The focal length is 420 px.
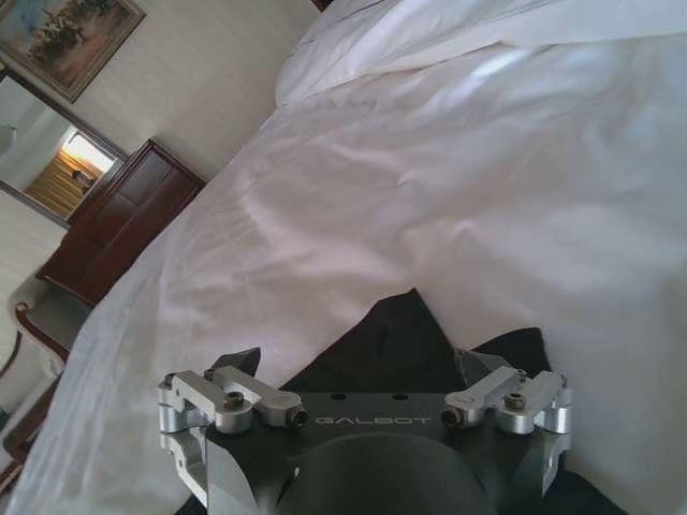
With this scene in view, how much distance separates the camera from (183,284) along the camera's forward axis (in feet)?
2.645

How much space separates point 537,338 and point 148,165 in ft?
9.461

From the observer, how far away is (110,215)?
2.714 m

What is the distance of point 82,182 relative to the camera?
297.1cm

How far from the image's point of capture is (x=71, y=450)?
678 millimetres

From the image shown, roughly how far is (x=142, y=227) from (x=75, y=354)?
1.735 m

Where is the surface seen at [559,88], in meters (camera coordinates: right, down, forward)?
(0.189, -0.148, 0.359)

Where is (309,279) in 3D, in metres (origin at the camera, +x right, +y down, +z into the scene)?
(-0.033, 0.021, 0.472)

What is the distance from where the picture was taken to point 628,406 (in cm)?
18.5

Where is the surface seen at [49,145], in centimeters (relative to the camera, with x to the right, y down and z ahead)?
(-197.5, -78.9, 284.4)

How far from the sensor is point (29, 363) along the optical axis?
3.085m

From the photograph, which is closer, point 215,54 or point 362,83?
point 362,83

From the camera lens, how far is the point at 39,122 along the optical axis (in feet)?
9.149

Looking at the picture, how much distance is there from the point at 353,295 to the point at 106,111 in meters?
3.193

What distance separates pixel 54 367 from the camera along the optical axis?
2.668m

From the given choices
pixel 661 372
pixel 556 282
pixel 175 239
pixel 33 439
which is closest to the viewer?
pixel 661 372

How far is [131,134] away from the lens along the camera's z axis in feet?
9.859

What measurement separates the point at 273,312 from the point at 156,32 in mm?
3138

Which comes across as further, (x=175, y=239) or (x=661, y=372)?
(x=175, y=239)

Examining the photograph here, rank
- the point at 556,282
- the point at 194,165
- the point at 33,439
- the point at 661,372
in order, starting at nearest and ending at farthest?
the point at 661,372
the point at 556,282
the point at 33,439
the point at 194,165

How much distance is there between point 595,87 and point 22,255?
3.632m

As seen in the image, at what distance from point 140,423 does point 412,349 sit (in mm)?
434
